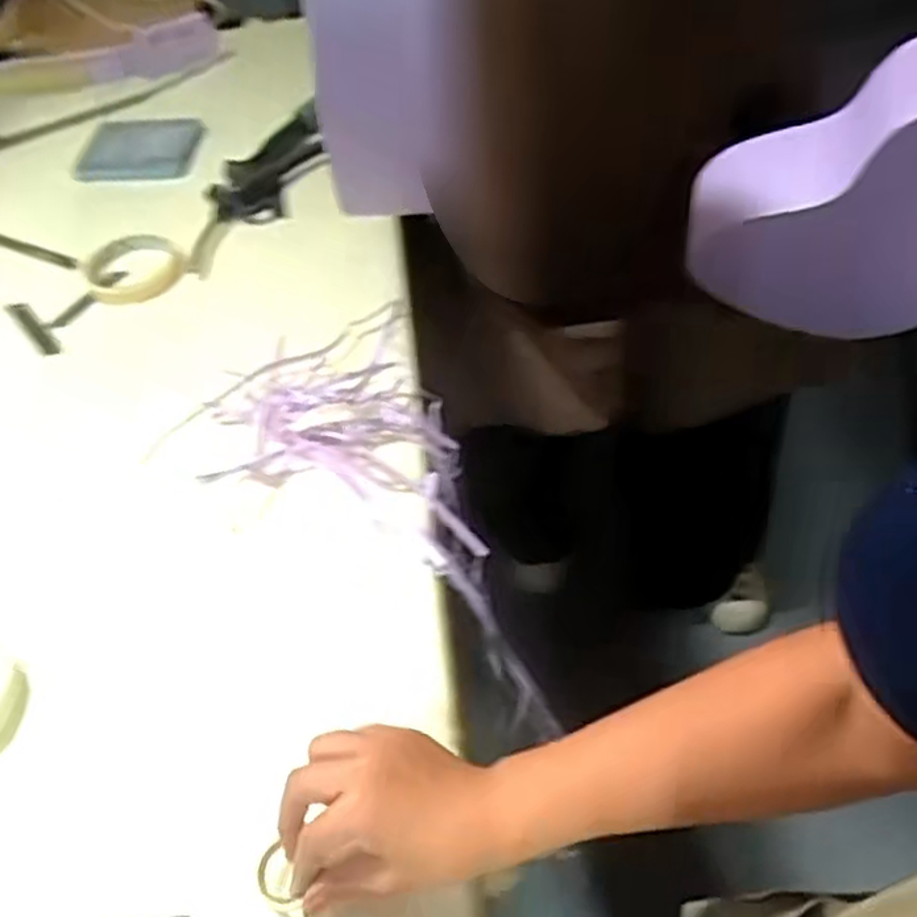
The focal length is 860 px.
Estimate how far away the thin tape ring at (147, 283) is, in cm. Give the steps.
Edges: (89, 291), (187, 255)
True span across the line of sight ≈ 10.3 cm
Apparent span = √((187 − 89)² + (291 − 255)²) = 104 px
Depth = focal length × true span ÷ apparent span = 860 × 10.3 ÷ 104 = 85.2 cm
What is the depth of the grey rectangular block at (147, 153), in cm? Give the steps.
Edges: (81, 151), (196, 149)
True span across the line of sight ≈ 12.9 cm
Apparent span = √((196 − 81)² + (151 − 149)²) = 115 px
Depth = focal length × true span ÷ apparent span = 860 × 12.9 ÷ 115 = 96.5 cm
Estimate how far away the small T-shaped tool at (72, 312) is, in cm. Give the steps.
Edges: (7, 313), (127, 275)
True span across the line of sight ≈ 11.9 cm
Apparent span = √((127 − 7)² + (313 − 275)²) = 126 px
Depth = focal length × true span ÷ apparent span = 860 × 11.9 ÷ 126 = 81.2 cm
